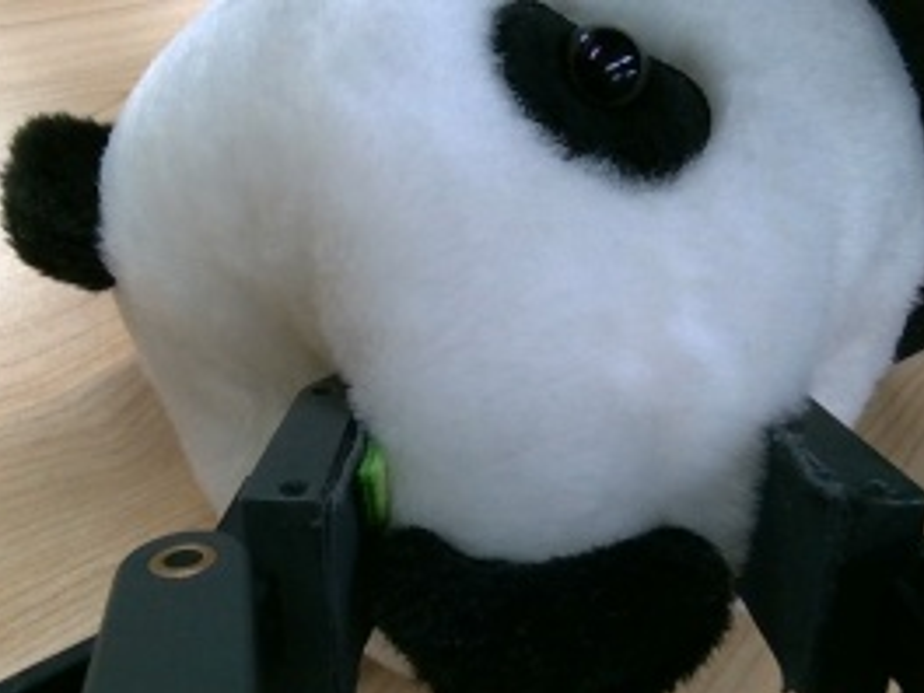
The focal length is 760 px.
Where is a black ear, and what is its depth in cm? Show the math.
Position in the image: (50, 176)
Endpoints: (55, 116), (58, 277)
Size in pixels = sqrt((58 - 55)**2 + (277 - 116)**2) = 161 px
True size ~ 2.3 cm
Depth = focal length * true size / size in pixels = 760 * 2.3 / 161 = 10.9 cm
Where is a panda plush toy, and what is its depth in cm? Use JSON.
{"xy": [607, 218], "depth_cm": 8.1}
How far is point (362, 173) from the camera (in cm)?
8.3
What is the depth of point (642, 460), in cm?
7.7
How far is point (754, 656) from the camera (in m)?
0.155
